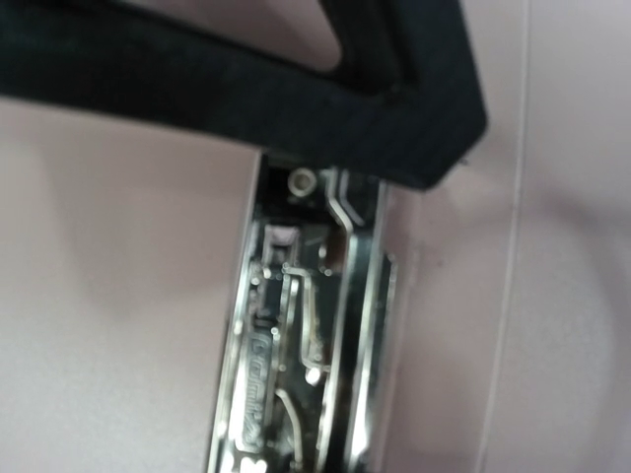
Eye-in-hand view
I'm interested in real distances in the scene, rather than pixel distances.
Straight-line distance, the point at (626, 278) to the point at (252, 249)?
0.082 m
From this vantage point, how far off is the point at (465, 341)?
0.101 m
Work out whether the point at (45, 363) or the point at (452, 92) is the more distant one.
The point at (45, 363)
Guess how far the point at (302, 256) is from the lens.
0.100 m
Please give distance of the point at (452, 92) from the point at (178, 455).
0.090 m
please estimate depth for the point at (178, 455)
0.101 m
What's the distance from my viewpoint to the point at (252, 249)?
0.102 m
